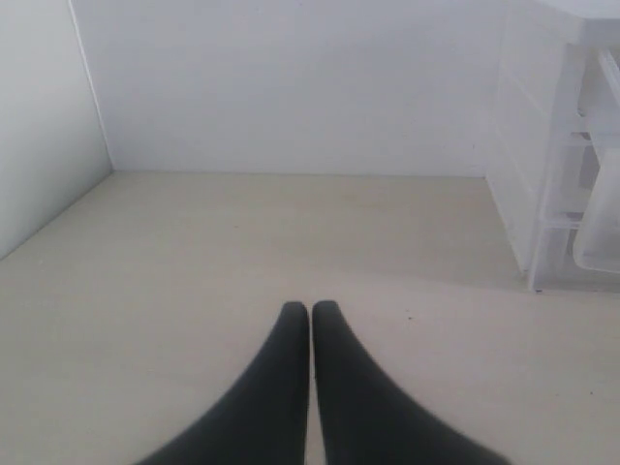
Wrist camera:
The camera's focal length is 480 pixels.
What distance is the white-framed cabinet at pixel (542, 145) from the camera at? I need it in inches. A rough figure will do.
16 in.

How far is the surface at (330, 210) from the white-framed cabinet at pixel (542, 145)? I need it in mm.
266 mm.

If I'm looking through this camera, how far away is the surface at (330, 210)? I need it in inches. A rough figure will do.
24 in.

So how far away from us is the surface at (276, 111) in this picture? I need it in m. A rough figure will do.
0.67 m.

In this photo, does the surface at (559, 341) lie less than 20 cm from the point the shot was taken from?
No.

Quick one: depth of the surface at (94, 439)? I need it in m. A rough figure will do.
0.32 m.

